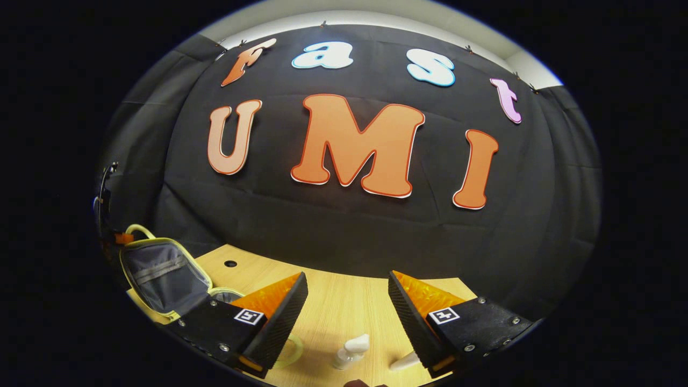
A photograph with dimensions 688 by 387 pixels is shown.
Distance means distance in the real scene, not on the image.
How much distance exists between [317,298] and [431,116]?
0.71 meters

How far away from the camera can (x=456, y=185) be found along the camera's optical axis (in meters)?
0.45

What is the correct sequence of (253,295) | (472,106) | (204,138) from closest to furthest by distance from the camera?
(253,295)
(472,106)
(204,138)

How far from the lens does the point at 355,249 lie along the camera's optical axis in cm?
54.6

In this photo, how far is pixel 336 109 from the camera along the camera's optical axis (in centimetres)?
43.2

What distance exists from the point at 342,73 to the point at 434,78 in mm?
302

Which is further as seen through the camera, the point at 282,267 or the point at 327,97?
the point at 282,267

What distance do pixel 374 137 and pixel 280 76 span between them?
433mm

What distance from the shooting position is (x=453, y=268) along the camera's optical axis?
0.54 m

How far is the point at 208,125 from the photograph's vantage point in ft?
1.57

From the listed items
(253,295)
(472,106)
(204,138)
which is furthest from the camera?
(204,138)

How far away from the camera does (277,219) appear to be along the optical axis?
1.773ft

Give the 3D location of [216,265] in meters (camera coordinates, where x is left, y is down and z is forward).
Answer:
(0.480, 0.284, 0.466)

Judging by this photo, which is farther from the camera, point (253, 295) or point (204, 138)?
point (204, 138)

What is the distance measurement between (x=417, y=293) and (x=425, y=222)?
0.44 metres

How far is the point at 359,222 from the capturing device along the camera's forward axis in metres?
0.51

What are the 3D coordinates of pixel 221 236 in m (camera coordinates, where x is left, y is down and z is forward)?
(0.545, 0.193, 0.605)

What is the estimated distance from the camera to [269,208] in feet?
1.74

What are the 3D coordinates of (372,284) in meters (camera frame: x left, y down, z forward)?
(-0.101, 0.355, 0.551)

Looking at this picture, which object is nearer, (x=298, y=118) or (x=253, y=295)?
(x=253, y=295)

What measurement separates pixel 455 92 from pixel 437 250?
2.044ft

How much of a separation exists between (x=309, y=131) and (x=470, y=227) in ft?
2.08

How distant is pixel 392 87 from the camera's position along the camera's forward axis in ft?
1.33
